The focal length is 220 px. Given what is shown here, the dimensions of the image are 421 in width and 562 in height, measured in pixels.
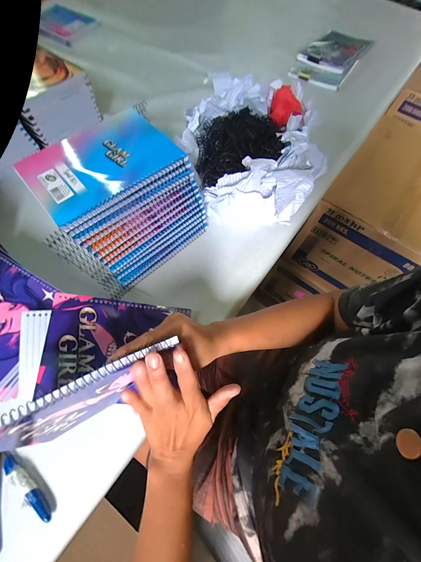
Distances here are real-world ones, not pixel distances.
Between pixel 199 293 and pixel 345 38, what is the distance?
106.1cm

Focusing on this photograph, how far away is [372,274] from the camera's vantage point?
605 mm

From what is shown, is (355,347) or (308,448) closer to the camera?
(308,448)

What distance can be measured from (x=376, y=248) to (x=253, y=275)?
1.172 ft

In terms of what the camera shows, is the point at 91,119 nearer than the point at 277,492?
No

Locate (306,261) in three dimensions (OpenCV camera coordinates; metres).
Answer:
(0.316, -0.065, 0.741)

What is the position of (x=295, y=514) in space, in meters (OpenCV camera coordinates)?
(0.069, 0.188, 0.182)

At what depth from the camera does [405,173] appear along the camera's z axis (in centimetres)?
66.7

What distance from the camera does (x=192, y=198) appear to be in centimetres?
38.2

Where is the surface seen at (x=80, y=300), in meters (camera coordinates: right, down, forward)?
(-0.184, 0.027, 0.317)

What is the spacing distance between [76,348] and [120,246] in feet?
0.515

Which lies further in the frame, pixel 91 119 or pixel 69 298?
pixel 91 119

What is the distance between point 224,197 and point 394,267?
1.510 feet

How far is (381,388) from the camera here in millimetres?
189

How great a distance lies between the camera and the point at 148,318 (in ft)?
1.169

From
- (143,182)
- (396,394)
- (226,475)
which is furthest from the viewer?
(226,475)

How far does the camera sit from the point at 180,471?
24.2 centimetres

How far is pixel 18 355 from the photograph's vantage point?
283 mm

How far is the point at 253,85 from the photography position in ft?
1.555

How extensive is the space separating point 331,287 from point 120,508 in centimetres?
78.9

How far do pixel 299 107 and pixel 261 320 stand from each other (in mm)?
445

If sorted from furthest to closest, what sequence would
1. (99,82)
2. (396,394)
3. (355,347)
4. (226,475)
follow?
(99,82) > (226,475) > (355,347) > (396,394)

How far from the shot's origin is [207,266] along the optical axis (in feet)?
1.404
